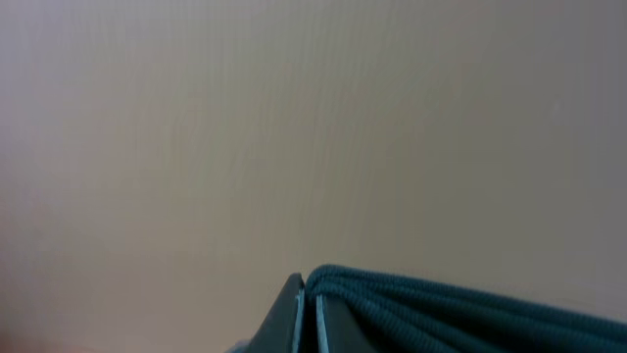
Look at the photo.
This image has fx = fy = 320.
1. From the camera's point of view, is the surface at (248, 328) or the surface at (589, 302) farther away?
surface at (248, 328)
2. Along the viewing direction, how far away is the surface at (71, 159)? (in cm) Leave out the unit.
35.2
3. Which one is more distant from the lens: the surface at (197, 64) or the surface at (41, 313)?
surface at (41, 313)
